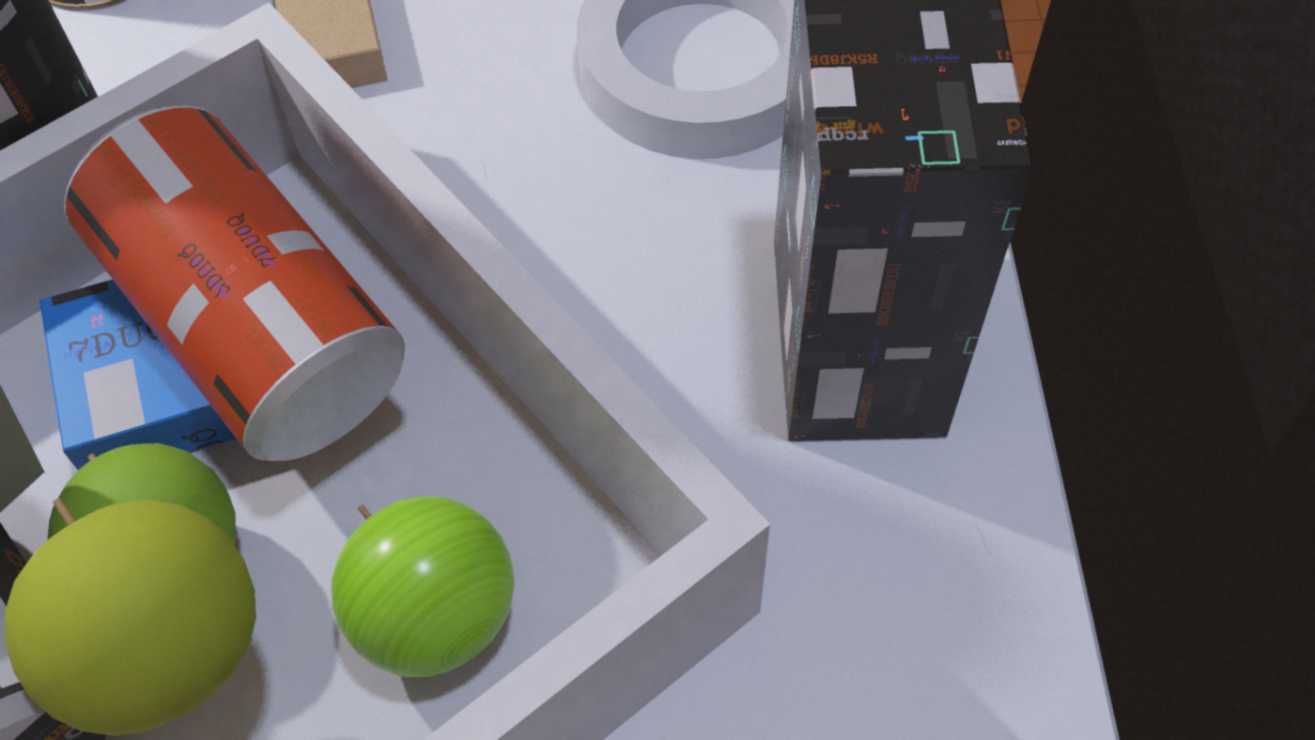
In three-dimensional space, how far apart are the can near (233,282) and the box near (892,209)? Reply in plain English.
That's roughly 219 mm.
Work out how far the point at (1003,127) is from the camera's viewpoint. Reply in plain English.
Somewhere near 419 mm.
The point at (978,55) to the point at (290,622), how far? Reply in plain English.
That's roughly 306 mm.
